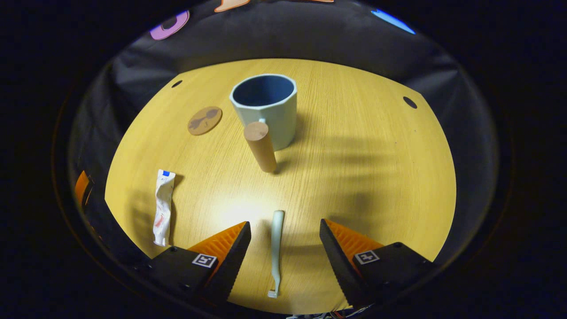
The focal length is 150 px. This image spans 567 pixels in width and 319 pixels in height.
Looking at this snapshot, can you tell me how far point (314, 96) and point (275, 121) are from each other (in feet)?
0.528

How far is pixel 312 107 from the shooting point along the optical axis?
23.8 centimetres

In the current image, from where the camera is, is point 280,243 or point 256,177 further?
point 256,177

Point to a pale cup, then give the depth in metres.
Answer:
(265, 108), 0.124 metres

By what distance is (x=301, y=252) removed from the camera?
14.5cm

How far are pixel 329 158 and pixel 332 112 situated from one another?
0.106 m

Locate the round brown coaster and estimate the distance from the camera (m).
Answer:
(205, 119), 0.242 m

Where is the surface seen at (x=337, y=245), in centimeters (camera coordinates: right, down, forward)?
(4.3, 7.4, 9.0)

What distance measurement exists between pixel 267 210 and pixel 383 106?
32.9 cm

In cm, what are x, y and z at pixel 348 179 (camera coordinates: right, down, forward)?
(8.8, 2.5, 18.0)

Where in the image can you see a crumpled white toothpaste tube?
(163, 208)

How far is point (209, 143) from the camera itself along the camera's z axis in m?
0.220

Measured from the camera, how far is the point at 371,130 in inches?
8.33

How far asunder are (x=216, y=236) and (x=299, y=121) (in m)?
0.217

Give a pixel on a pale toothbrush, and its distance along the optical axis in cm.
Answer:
[277, 247], 14.5 cm

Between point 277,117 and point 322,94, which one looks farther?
point 322,94

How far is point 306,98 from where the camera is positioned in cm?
25.1

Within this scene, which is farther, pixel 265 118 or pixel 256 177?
pixel 256 177

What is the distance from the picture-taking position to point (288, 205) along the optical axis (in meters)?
0.172

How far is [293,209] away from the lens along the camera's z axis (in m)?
0.170

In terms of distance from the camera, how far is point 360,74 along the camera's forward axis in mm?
297

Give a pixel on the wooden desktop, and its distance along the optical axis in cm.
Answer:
[363,177], 17.9 cm
